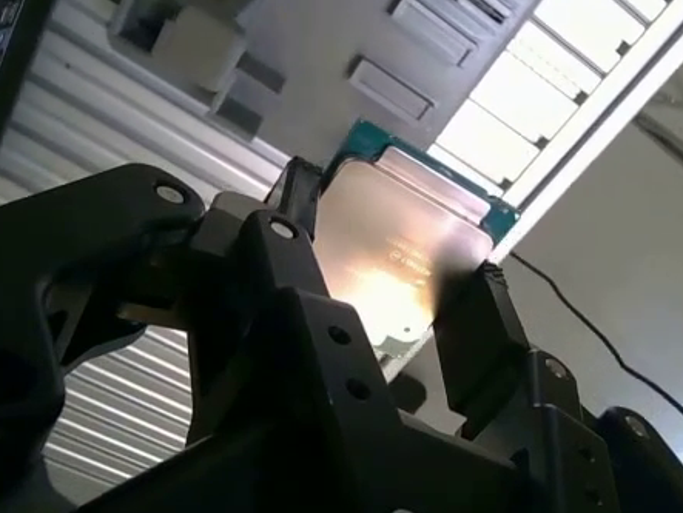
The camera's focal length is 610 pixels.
[request] Say whether the cpu seen at 397,251 is located less than 8 cm from the camera that shot this.
[reply] No.
[request] what is distance of the spot at pixel 406,45 to the camera
[reply] 39 cm.
[request] Let me know the depth of the spot at pixel 669,107.
[reply] 124 cm.
[request] does the spot at pixel 111,0 sit further than 19 cm away from the lens
[reply] Yes.
[request] I want to know how far the spot at pixel 136,100 is from the camera.
[reply] 42 cm.
